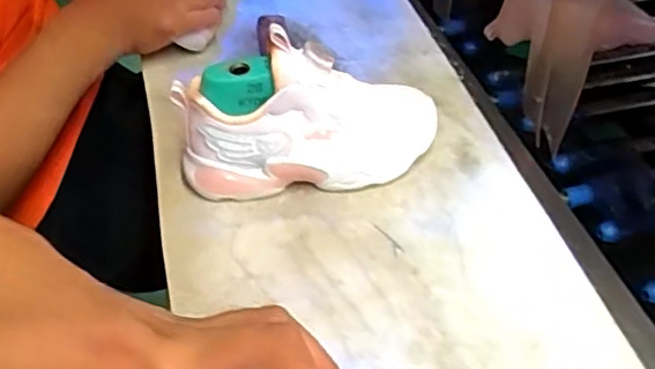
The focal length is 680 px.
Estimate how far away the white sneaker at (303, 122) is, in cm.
50.8
